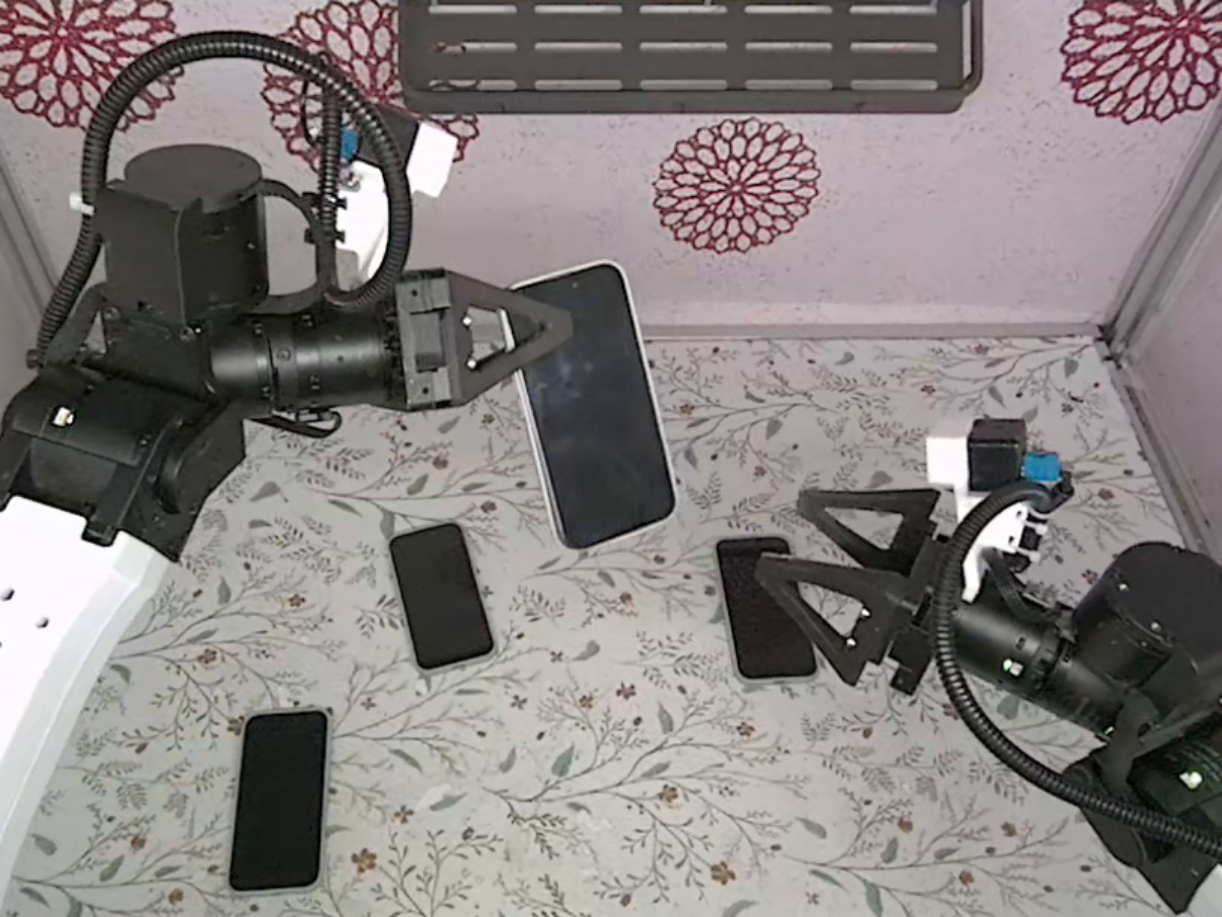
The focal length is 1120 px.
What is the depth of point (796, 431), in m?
1.17
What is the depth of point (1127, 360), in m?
1.28
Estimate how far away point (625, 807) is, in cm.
90.2
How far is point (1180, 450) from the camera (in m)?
1.20
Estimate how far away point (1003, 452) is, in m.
0.56
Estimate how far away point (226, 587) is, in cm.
103.2
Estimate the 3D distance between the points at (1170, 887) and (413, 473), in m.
0.74
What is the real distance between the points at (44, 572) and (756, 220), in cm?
90.5
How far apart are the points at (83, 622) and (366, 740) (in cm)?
53.9
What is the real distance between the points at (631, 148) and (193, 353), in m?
0.72
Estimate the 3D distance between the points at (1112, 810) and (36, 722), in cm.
49.1
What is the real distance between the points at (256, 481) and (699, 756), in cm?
50.6
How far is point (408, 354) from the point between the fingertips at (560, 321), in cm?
10.8
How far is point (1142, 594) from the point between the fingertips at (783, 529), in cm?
19.4
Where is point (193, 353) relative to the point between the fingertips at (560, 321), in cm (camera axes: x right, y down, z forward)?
-15.7, 2.6, -11.9
